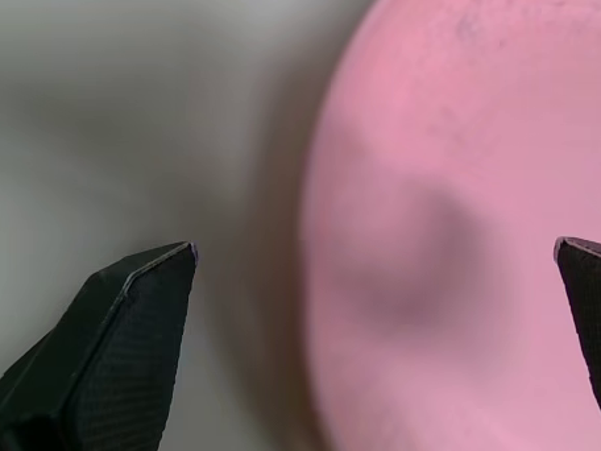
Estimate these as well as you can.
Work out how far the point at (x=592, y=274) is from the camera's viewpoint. 3.4 inches.
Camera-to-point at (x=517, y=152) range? 5.7 inches.
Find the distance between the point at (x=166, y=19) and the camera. 4.8 inches.
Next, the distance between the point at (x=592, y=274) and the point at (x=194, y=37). 3.9 inches.
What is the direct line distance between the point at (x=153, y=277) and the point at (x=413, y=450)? 3.0 inches.
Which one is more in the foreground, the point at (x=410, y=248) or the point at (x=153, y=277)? The point at (x=153, y=277).
